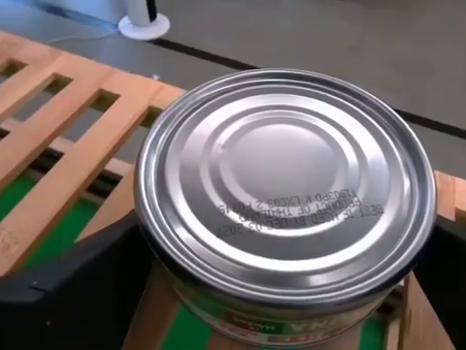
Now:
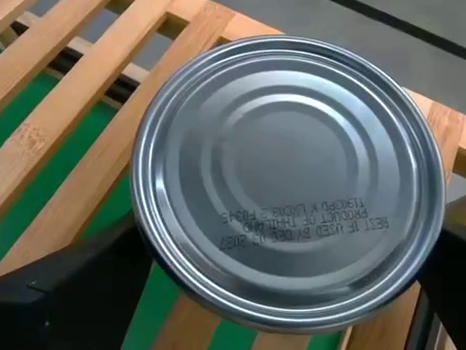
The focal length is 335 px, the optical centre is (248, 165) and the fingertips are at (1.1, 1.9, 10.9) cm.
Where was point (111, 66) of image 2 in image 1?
[95, 160]
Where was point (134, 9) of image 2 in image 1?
[118, 106]
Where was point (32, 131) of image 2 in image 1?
[6, 235]
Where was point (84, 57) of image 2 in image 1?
[65, 155]
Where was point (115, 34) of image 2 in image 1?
[99, 130]
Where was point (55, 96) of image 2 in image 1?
[34, 194]
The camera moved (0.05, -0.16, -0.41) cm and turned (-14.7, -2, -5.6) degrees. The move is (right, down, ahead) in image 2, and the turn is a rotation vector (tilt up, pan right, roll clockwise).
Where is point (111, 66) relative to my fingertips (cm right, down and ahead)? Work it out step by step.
Same point in image 1: (95, 160)
Lens distortion: small
Without the rotation = (95, 160) rotated by (14.7, 2, 5.6) degrees = (108, 58)
Parallax in y = 58 − 66 = -8 px, too small to triangulate
Depth ≈ 11.7 cm
Right of the camera = (x − centre x) × depth ÷ focal length = (111 − 248) × 11.7 ÷ 335 = -4.8 cm
Down from the camera = (y − centre y) × depth ÷ focal length = (66 − 165) × 11.7 ÷ 335 = -3.5 cm
Offset = (right, down, depth) − fingertips = (-4.8, -3.5, 11.7) − (1.1, 1.9, 10.9) = (-5.9, -5.4, 0.8) cm
Would closing now pinch that exact spot? no
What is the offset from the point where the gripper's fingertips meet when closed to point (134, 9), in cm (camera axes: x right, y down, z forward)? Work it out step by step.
Same point in image 1: (118, 106)
Lens distortion: small
Without the rotation = (118, 106) rotated by (14.7, 2, 5.6) degrees = (132, -1)
Parallax in y = -1 − 9 = -10 px
Pixels from centre = -1 − 165 = -166 px
Depth = (focal length × move down − pixels from centre × move ahead) ÷ parallax = (335 × (-0.16) − (-166) × (-0.41)) ÷ (-10) = (-53.6 − 68.06) ÷ (-10) = -121.66 ÷ (-10) = 12.2 cm
Right of the camera = (x − centre x) × depth ÷ focal length = (134 − 248) × 12.2 ÷ 335 = -4.2 cm
Down from the camera = (y − centre y) × depth ÷ focal length = (9 − 165) × 12.2 ÷ 335 = -5.7 cm
Offset = (right, down, depth) − fingertips = (-4.2, -5.7, 12.2) − (1.1, 1.9, 10.9) = (-5.3, -7.6, 1.3) cm
Would closing now pinch that exact spot? no
